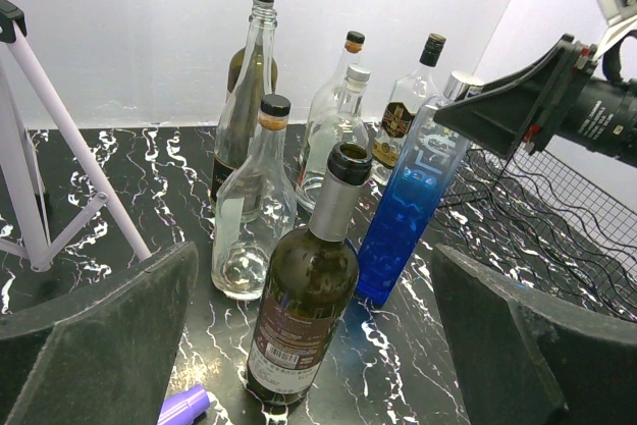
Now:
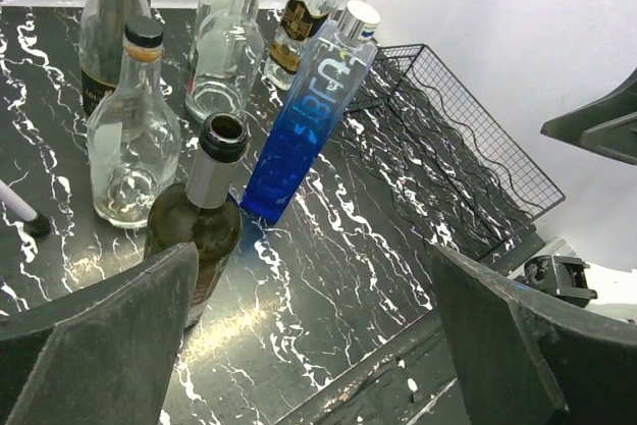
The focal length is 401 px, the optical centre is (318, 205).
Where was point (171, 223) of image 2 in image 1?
[291, 264]
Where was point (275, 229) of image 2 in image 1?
[382, 312]
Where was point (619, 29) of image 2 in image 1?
out of view
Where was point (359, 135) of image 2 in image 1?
[463, 225]
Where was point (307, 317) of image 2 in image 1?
[422, 409]
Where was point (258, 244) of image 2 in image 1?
[365, 325]
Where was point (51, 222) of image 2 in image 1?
hidden
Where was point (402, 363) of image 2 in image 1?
out of view
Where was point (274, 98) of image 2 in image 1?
[376, 192]
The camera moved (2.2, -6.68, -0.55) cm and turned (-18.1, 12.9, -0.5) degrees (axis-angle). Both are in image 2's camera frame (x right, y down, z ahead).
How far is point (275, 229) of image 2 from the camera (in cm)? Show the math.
In image 1: (382, 312)
Lens distortion: small
Corrected for the turn = (382, 312) rotated by (18.1, -12.9, 0.5) degrees = (289, 182)
Parallax in y = 182 - 229 = -47 px
Pixels from centre = 182 - 205 = -23 px
Depth = (focal length * move down - pixels from centre * move ahead) / parallax = (401 * (-6.68) - (-23) * (-0.55)) / (-47) = (-2678.68 - 12.65) / (-47) = -2691.33 / (-47) = 57.3 cm
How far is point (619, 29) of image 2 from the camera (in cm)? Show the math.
In image 1: out of view, so can't triangulate
Estimated depth ≈ 65.7 cm
